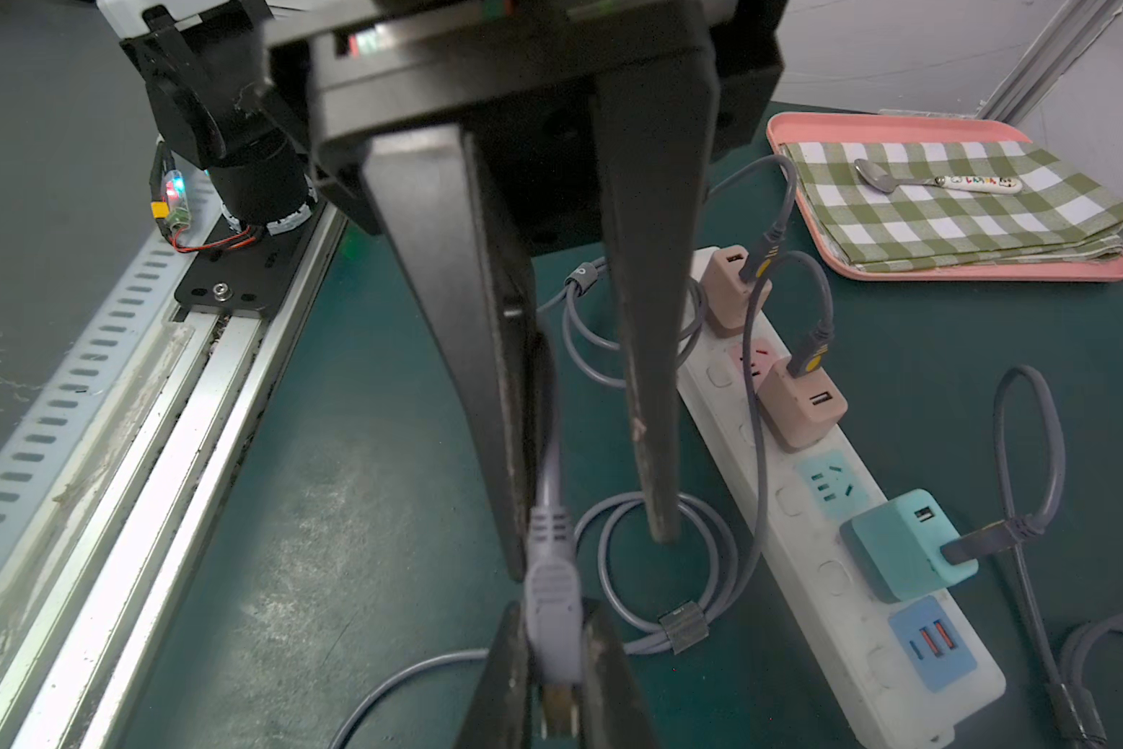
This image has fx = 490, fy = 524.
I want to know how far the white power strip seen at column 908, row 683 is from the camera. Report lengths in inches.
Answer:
That's 9.7 inches.
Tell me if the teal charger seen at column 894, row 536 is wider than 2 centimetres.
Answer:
yep
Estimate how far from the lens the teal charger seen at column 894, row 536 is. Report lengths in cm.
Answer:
That's 24.7 centimetres.
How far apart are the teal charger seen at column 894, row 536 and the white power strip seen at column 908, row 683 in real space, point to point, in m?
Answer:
Roughly 0.070 metres.
